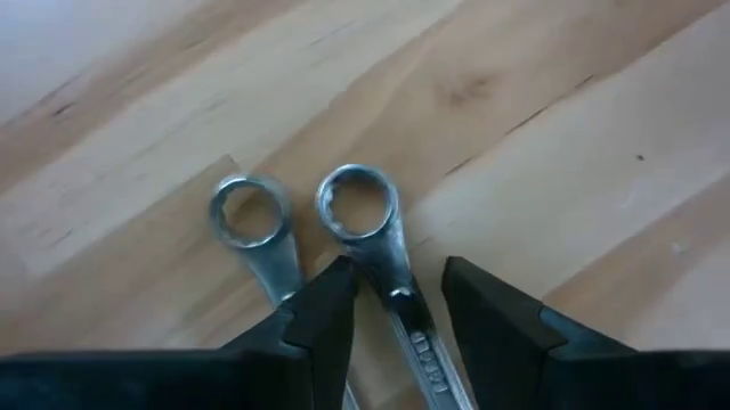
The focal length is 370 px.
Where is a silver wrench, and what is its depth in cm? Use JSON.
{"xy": [267, 252], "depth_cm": 10.4}
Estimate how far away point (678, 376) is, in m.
0.036
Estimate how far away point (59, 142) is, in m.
0.108
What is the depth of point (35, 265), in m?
0.110
